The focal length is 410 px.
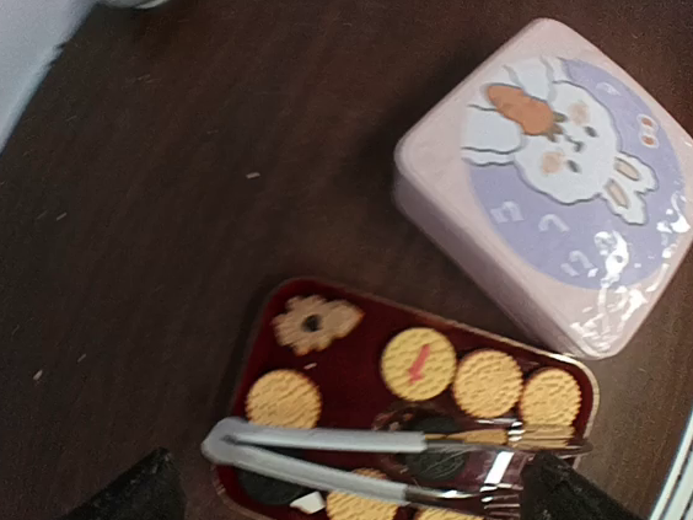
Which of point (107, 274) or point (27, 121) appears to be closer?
point (107, 274)

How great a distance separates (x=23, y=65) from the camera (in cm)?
32.3

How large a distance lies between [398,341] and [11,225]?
363 mm

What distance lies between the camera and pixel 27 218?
0.302 meters

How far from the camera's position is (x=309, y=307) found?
0.873 ft

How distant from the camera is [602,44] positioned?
312 millimetres

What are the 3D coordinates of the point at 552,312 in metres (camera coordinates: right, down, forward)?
(0.114, 0.029, 0.209)

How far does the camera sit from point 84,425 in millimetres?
269

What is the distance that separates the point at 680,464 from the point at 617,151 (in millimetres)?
267

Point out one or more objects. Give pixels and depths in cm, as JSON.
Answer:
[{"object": "cookies", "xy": [417, 365], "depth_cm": 26.0}]

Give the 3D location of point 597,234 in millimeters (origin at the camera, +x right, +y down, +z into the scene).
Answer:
(147, -16, 212)

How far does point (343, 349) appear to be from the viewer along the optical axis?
27.0cm

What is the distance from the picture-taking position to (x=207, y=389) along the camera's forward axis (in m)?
0.272

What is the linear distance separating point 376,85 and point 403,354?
205 mm

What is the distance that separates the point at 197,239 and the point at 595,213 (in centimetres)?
26.9

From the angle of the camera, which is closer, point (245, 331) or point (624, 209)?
point (624, 209)

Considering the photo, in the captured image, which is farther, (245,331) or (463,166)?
(245,331)

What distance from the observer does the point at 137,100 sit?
316 mm
